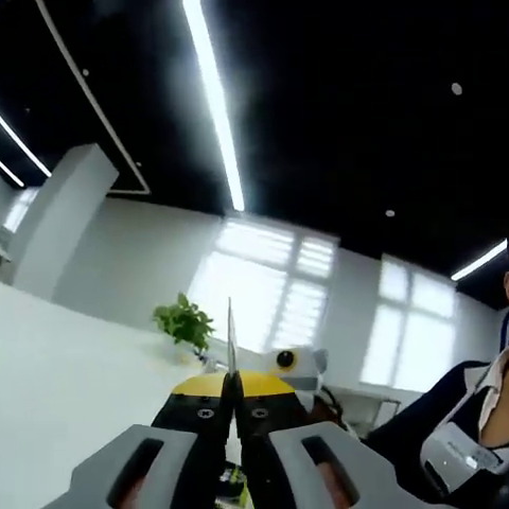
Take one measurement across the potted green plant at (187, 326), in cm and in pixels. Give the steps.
Real size: about 33.1 cm
Endpoints: (171, 304), (205, 350)
Size in the image = sqrt((205 - 171)^2 + (350 - 304)^2) = 57 px
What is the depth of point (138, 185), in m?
3.30
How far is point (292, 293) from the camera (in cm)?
266.7
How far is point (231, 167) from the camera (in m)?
2.11
